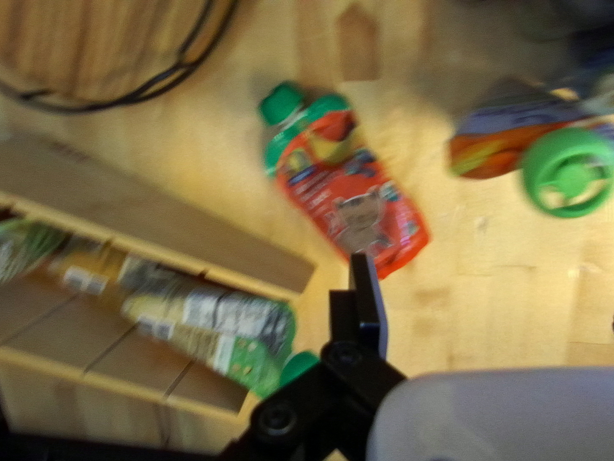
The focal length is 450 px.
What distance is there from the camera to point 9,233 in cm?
32.2

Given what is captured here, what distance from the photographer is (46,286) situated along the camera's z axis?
39.9 centimetres

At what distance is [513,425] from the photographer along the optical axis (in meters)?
0.070

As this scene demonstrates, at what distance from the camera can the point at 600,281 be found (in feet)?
1.019

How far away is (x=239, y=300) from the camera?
319mm

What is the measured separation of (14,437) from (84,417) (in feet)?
0.314

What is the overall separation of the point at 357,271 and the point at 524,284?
0.241 metres

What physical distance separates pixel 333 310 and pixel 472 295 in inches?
9.41

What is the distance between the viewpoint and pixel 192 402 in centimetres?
34.7

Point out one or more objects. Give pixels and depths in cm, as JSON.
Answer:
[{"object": "red pouch", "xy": [355, 196], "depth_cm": 30.5}, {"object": "orange-and-blue pouch", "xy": [496, 140], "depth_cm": 20.0}, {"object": "long box", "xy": [111, 200], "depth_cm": 32.1}]

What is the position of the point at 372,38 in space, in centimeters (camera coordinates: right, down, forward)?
(4.3, -12.6, 29.5)

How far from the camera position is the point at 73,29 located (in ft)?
1.036

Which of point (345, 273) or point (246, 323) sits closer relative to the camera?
point (246, 323)

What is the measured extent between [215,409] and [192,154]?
200mm

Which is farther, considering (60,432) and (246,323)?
(60,432)

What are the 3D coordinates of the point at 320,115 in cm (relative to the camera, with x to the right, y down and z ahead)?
(0.9, -7.9, 30.7)

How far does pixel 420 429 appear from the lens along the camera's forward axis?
7.1 cm

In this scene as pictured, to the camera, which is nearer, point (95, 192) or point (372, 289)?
point (372, 289)
